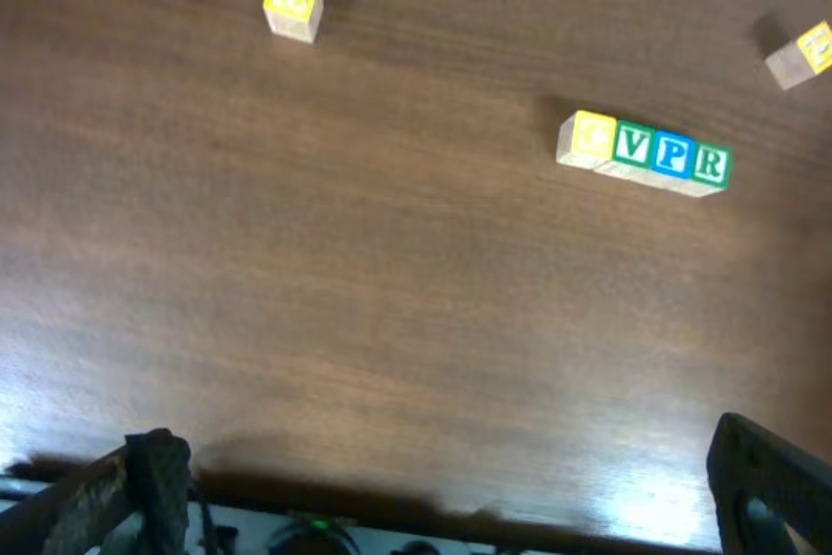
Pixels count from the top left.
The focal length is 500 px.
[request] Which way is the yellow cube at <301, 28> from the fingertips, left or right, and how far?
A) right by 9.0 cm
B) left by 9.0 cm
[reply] B) left by 9.0 cm
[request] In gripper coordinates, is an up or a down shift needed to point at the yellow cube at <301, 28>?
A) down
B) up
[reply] B) up
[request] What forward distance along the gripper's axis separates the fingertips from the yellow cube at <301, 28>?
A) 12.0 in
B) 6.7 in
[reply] A) 12.0 in
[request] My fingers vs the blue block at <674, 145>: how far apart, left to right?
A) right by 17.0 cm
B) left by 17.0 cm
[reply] A) right by 17.0 cm
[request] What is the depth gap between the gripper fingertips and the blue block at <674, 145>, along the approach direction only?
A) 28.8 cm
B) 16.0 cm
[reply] A) 28.8 cm
